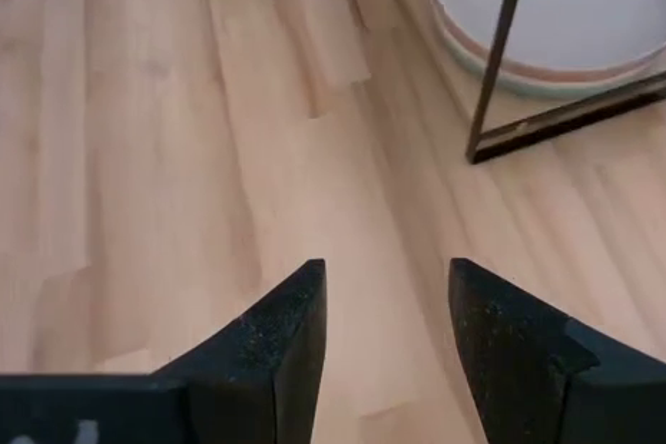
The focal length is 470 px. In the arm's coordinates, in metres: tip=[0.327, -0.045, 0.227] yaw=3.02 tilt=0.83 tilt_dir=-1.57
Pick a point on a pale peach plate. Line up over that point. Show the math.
Pale peach plate: at (546, 76)
Where the gripper would land: (409, 376)
Error right in the image ≈ 0.103 m
Error up in the image ≈ 0.182 m
Image right, in the arm's axes = (cos(yaw), sin(yaw)) = (cos(3.02), sin(3.02)) = (-0.993, 0.121)
Image up, in the arm's axes = (-sin(yaw), cos(yaw)) = (-0.121, -0.993)
Move = error right × image right + error up × image up = 0.103 × (-0.993, 0.121) + 0.182 × (-0.121, -0.993) = (-0.124, -0.168) m
New position = tip + move = (0.327, -0.045) + (-0.124, -0.168) = (0.203, -0.213) m
Distance to move = √((-0.124)² + (-0.168)²) = 0.209 m
Lined up before the move (within 0.02 m)? 0.209 ≥ 0.02, so no
